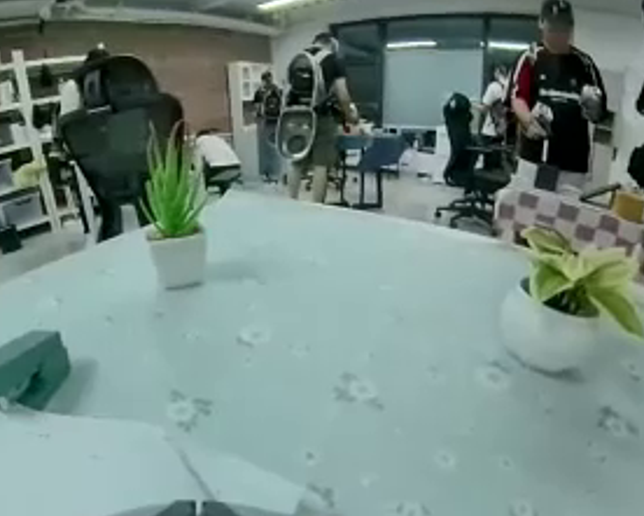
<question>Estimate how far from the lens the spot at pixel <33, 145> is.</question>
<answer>about 3.02 m</answer>
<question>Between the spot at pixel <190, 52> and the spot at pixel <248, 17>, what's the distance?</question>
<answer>about 1.13 m</answer>
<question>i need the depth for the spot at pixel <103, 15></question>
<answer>about 3.43 m</answer>
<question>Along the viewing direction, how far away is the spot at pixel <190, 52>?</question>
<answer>about 4.48 m</answer>
